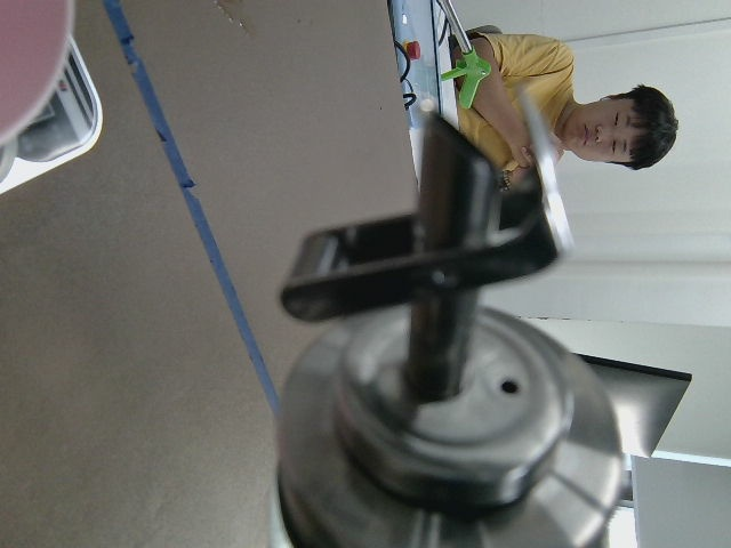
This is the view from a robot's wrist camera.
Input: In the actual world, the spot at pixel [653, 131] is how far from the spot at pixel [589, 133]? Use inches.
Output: 6
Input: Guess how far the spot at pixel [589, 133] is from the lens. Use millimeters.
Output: 1494
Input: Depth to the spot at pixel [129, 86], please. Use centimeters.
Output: 26
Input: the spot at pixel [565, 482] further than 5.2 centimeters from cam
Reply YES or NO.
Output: YES
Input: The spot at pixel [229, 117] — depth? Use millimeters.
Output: 335
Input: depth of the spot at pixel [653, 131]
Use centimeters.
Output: 143
